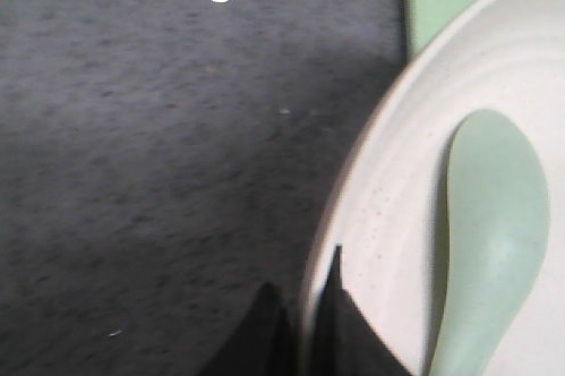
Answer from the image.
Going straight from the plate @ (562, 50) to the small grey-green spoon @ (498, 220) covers 0.061 m.
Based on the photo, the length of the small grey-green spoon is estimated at 0.083 m.
